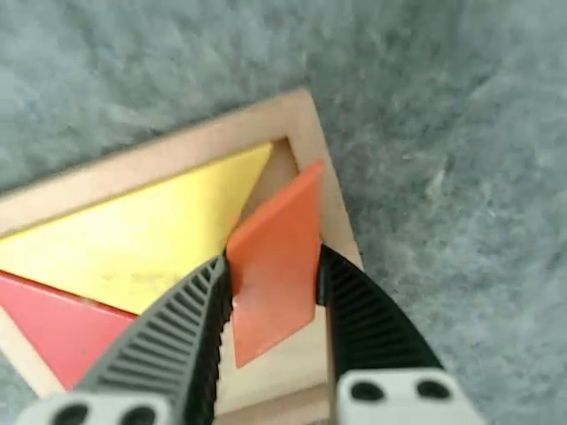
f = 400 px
Looking at this photo, what's the depth of the large yellow wooden triangle at (151,222)?
=> 4.8 inches
Roughly how far is the surface at (415,91) from the surface at (507,348) in the actual scene?
=> 4.4 inches
Guess how far the surface at (507,348) is from the lens.
=> 6.4 inches
What is the distance between the camera and the square wooden tray at (300,116)?
=> 4.6 inches
How far does the surface at (126,255) lie from the point of view of this shot?
=> 4.9 inches
Let me know the depth of the surface at (453,225).
=> 5.6 inches
Report the depth value at the surface at (415,91).
=> 4.9 inches
How far from the camera would you say the surface at (551,114) is?
=> 5.1 inches
